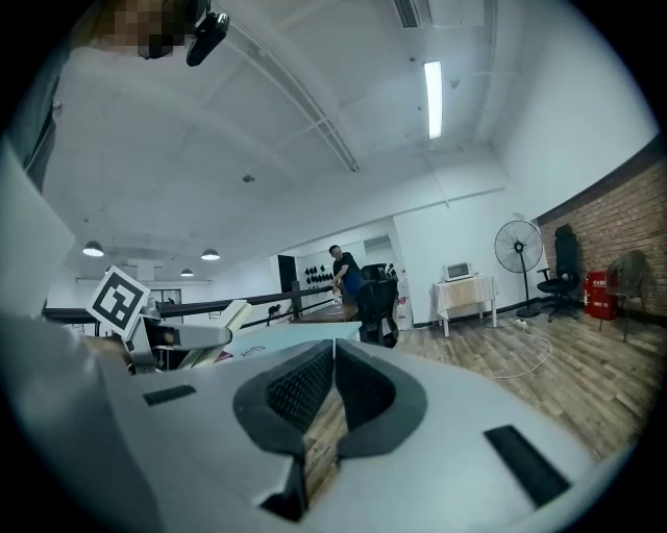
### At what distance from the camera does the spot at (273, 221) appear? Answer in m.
Approx. 3.849 metres

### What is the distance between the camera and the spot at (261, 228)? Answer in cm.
Approx. 401.7 centimetres

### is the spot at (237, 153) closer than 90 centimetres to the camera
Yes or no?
No

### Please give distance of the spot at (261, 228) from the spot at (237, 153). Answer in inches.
Approx. 83.3 inches

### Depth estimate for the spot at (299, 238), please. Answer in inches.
Approx. 138.2 inches

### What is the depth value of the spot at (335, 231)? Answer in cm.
Approx. 316.2 centimetres

